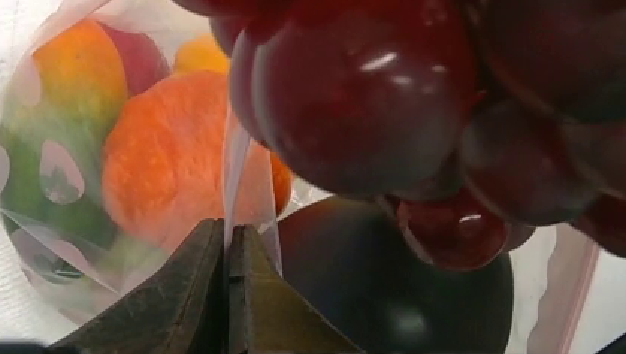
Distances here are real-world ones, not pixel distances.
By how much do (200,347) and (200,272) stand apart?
0.019m

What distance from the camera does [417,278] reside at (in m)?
0.196

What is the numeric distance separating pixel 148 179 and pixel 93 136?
3.3cm

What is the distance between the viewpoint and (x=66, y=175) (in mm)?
259

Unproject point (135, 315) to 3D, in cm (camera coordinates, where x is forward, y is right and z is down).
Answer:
(8.8, -2.5, 1.9)

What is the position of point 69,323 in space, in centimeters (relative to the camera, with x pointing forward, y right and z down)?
(35.9, -14.0, 8.4)

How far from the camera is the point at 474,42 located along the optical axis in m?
0.090

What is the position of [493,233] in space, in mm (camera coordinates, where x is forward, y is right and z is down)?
(130, 35, 11)

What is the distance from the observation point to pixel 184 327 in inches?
3.34

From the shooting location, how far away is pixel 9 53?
0.383 meters

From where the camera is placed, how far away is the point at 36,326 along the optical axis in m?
0.352

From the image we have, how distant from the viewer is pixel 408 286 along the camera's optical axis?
0.638 feet

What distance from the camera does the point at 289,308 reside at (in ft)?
0.305

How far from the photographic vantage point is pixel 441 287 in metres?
0.196
